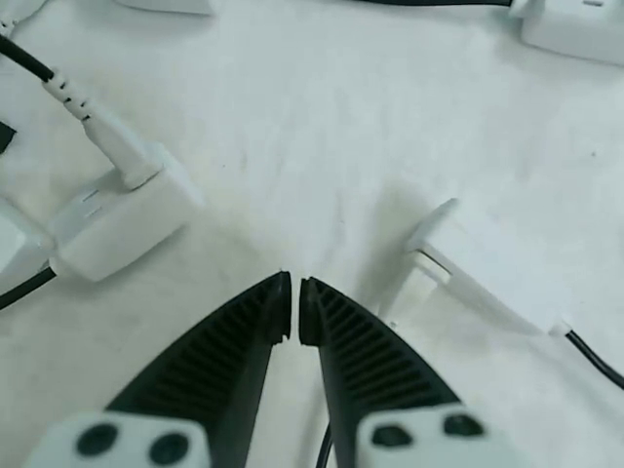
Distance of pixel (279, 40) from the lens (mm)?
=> About 185 mm.
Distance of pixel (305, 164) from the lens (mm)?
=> About 174 mm.
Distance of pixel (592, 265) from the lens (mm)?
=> About 160 mm.
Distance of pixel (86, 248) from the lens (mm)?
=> About 164 mm.
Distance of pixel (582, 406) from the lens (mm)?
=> About 151 mm.
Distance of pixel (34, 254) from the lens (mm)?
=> About 169 mm.
